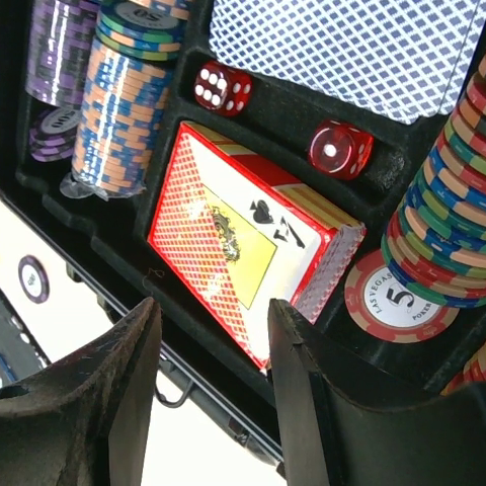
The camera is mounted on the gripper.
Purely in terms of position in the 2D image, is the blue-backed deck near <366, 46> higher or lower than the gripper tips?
Higher
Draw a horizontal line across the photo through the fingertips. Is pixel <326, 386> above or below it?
Below
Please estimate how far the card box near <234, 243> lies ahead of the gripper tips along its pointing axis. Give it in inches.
1.4 inches
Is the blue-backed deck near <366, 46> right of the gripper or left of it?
Right
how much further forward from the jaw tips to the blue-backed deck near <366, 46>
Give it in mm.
58 millimetres
